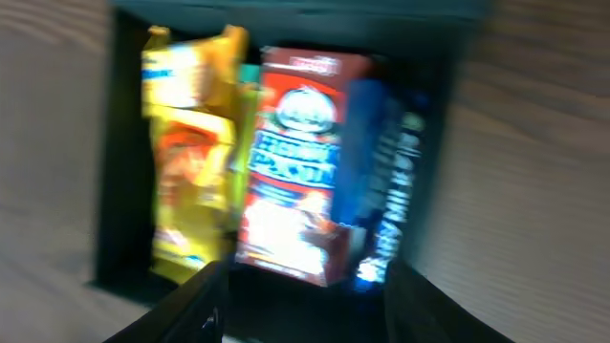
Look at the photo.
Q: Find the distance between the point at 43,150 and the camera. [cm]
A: I'd say 31.0 cm.
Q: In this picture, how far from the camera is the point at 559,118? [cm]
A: Depth: 18.9 cm.
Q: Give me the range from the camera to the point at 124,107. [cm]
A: The depth is 20.5 cm.
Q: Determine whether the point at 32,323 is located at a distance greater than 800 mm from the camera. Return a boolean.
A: False
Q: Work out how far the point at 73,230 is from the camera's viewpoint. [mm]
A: 309 mm, roughly.
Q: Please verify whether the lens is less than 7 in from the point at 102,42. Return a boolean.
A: False
